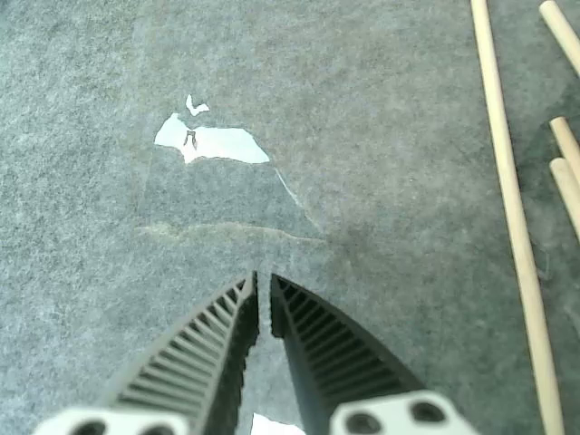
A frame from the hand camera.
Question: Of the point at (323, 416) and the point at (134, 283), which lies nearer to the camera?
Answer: The closer one is the point at (323, 416).

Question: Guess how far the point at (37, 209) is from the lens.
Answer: The camera is 21.6 cm from the point at (37, 209).

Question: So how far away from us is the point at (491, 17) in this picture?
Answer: Maybe 17.4 cm.

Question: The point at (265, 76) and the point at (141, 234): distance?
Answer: They're about 9.6 cm apart.

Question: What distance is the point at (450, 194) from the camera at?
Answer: Somewhere near 16.0 cm.

